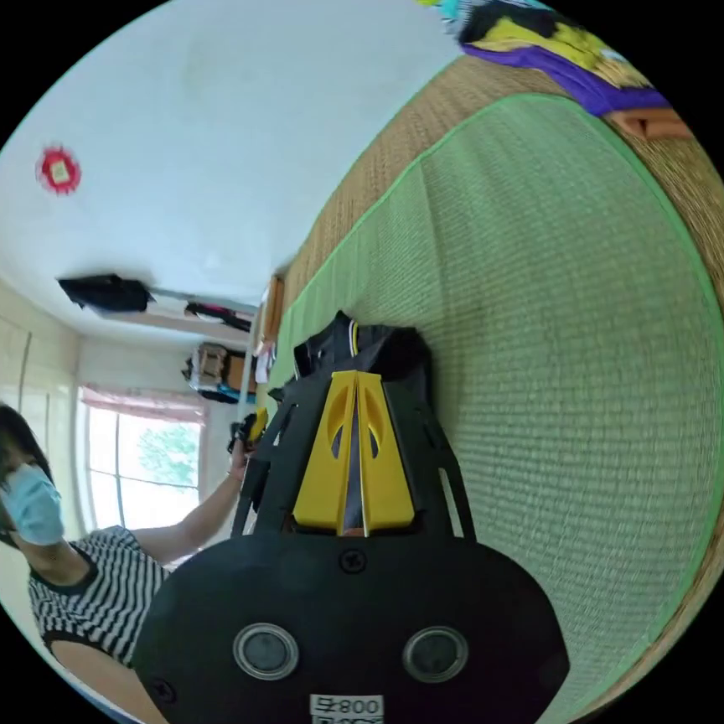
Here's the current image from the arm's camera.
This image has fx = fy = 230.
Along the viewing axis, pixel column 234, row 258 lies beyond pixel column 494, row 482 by 37.2 in.
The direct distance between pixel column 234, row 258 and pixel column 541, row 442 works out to 55.7 in.
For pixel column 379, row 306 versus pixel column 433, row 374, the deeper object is pixel column 379, row 306.
